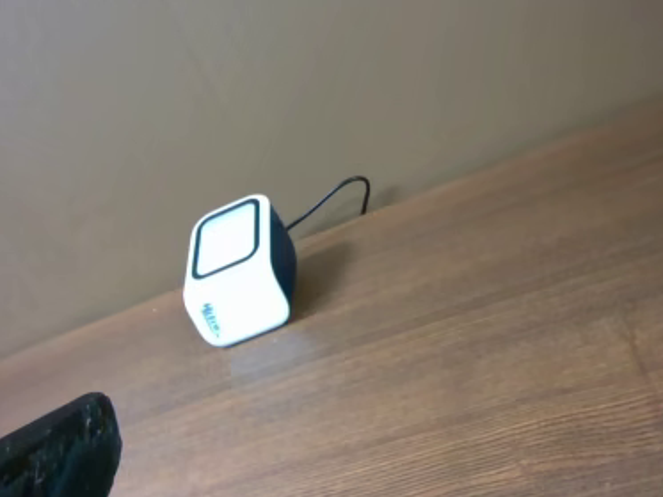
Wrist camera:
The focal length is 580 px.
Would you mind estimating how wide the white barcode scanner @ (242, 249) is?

about 4.3 in

